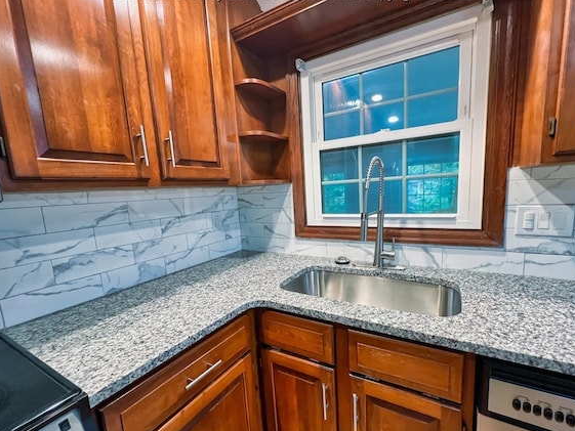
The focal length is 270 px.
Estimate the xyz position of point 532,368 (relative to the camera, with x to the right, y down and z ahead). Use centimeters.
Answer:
(62, 38, 65)

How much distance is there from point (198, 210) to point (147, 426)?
3.54 feet

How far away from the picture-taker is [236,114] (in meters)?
1.37

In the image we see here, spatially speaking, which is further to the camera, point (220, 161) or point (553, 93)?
point (220, 161)

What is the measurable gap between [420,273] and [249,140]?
3.59 feet

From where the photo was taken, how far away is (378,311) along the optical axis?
881 millimetres

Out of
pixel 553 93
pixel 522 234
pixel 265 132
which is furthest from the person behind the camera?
pixel 265 132

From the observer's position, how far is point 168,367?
76 centimetres

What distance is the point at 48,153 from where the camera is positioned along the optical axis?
754 mm

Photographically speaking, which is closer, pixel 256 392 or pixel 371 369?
pixel 371 369

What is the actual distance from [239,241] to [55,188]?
3.90 ft

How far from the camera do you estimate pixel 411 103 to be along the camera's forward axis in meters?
1.32

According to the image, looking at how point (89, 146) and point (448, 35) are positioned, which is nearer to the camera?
point (89, 146)

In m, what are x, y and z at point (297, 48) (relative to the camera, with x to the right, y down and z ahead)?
(0.06, -0.90, 1.50)

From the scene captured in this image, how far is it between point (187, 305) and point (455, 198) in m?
1.26

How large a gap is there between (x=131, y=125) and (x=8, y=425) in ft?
2.73

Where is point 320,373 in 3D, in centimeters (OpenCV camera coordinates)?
(12, 59, 97)

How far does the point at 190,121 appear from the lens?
114cm

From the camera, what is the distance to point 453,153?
1251mm

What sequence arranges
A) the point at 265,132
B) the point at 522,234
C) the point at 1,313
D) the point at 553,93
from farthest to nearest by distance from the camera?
the point at 265,132
the point at 522,234
the point at 1,313
the point at 553,93

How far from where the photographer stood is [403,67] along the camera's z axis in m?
1.32

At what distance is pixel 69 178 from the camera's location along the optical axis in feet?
2.59

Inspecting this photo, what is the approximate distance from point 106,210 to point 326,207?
43.3 inches
